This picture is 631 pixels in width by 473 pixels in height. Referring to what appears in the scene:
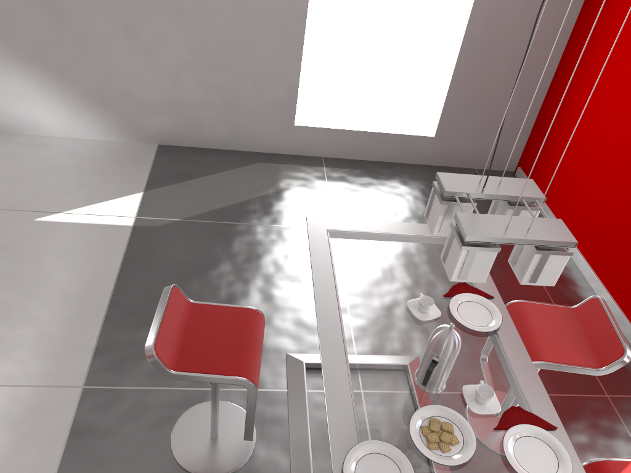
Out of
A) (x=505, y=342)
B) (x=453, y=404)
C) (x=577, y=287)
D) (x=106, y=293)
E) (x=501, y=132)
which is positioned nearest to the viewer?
(x=453, y=404)

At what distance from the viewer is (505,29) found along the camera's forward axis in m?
4.48

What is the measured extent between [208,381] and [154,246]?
187 cm

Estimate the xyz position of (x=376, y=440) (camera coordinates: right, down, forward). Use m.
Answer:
(0.19, 0.63, 1.70)

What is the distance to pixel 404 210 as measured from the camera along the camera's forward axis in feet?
15.0

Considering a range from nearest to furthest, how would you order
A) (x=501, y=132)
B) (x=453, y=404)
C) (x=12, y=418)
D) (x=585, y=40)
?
(x=453, y=404) → (x=12, y=418) → (x=585, y=40) → (x=501, y=132)

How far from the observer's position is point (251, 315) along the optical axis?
240 cm

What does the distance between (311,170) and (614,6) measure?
263cm

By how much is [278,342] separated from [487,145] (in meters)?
3.03

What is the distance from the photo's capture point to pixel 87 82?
449 centimetres

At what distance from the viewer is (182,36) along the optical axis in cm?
432

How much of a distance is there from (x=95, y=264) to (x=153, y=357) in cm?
176

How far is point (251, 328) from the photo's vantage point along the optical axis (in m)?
2.34

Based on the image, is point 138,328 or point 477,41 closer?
point 138,328

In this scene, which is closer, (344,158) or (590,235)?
(590,235)

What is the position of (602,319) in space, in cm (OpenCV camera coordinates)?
(134, 39, 254)

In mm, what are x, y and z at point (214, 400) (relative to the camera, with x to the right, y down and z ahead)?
(-465, 753, 2504)

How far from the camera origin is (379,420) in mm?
1753

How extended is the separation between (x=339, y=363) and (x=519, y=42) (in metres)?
3.72

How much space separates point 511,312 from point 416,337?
845mm

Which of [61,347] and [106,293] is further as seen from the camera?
[106,293]

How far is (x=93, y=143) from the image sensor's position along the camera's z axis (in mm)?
4764

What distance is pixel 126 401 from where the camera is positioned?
2818 millimetres
